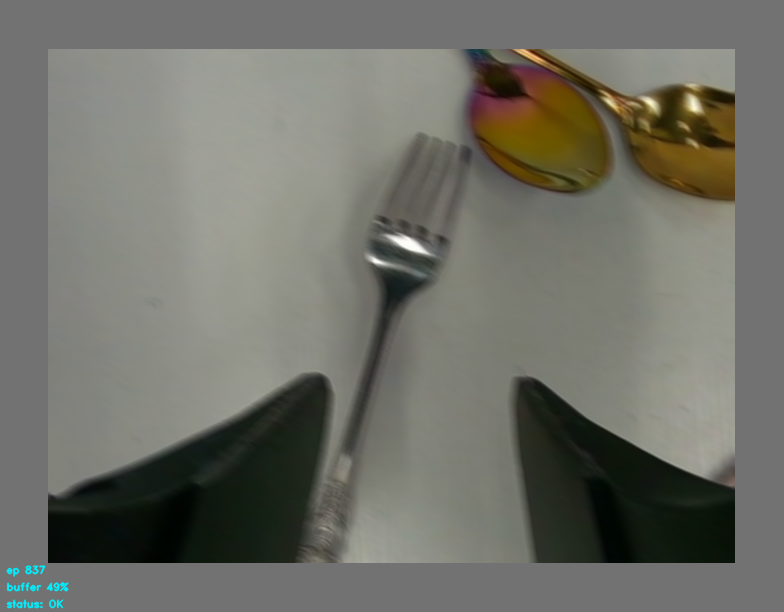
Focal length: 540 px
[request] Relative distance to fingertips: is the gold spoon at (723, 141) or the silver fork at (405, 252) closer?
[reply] the silver fork
